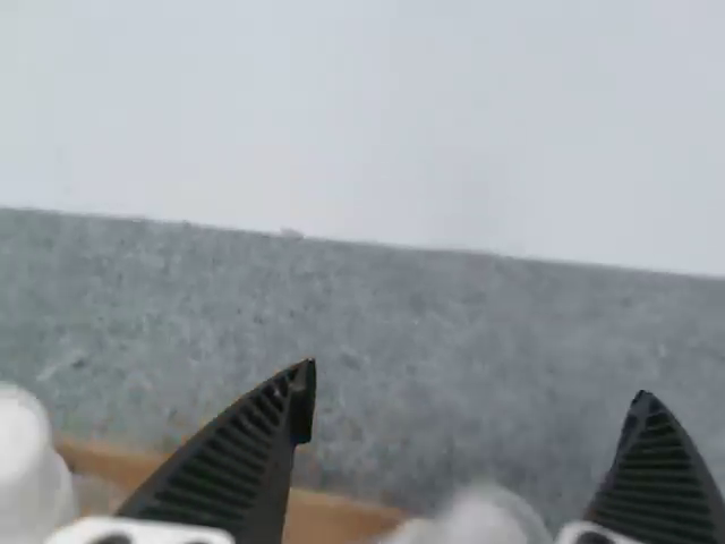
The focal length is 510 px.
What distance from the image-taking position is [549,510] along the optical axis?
24.2 centimetres

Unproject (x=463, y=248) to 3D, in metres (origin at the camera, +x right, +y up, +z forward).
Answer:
(0.065, 0.018, 0.370)

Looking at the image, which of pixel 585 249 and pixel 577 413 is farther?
pixel 585 249

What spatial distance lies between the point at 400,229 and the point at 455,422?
14.4 centimetres

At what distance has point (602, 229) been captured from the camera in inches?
14.12

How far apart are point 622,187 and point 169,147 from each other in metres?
0.290

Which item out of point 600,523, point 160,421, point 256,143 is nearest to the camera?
point 600,523

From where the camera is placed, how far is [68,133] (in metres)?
0.309

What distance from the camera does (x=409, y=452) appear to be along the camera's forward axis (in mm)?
256

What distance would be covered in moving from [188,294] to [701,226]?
1.132 ft

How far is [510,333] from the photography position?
0.319 m

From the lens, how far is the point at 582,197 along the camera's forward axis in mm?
341

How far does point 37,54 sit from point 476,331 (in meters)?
0.293

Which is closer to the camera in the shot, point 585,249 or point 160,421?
point 160,421

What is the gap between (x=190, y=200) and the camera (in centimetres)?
34.3

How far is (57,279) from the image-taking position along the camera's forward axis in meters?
0.307

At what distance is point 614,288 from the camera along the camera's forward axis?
0.358m

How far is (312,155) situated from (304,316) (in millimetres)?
101

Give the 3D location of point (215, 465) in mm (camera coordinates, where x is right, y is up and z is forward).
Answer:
(-27, -33, 87)

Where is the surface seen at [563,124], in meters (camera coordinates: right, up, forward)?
(0.113, 0.089, 0.305)

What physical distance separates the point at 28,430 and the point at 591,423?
26.6 cm

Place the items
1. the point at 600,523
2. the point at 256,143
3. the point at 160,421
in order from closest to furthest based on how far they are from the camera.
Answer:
1. the point at 600,523
2. the point at 160,421
3. the point at 256,143
